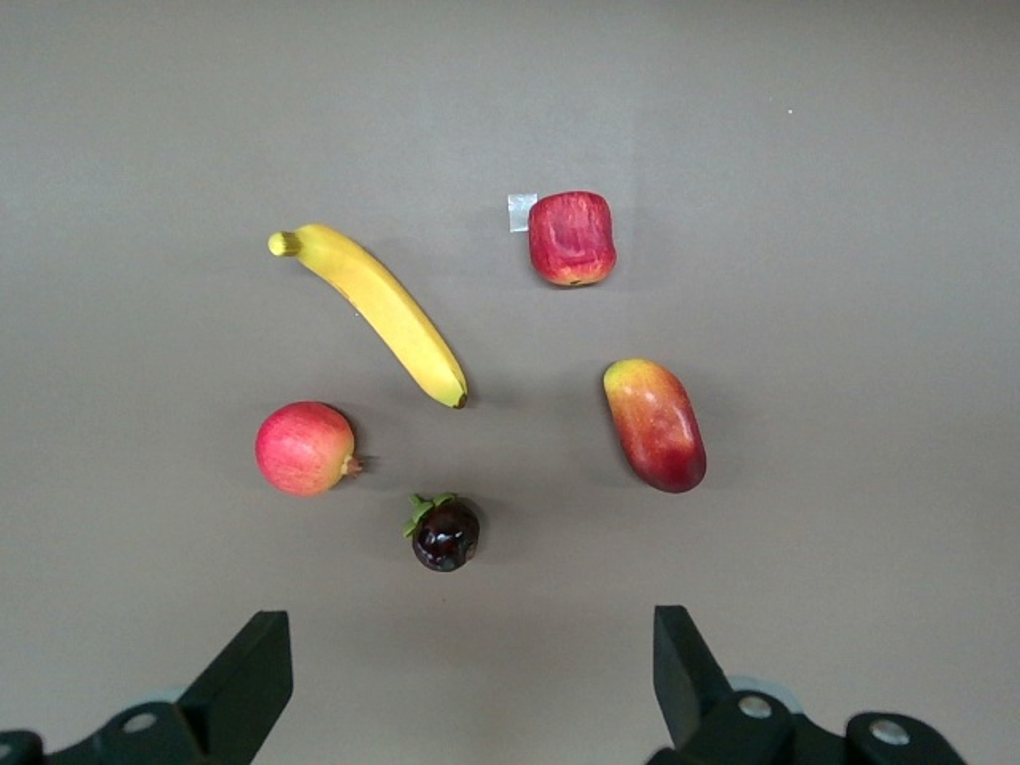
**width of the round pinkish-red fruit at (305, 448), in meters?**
0.081 meters

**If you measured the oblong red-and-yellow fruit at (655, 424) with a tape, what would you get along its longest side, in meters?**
0.115 meters

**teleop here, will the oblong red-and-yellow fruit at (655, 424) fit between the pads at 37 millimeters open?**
No

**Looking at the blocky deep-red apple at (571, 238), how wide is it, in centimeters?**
6.4 centimeters

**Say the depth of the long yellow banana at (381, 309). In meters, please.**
0.499 meters

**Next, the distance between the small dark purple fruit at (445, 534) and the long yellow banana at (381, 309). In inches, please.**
7.6 inches

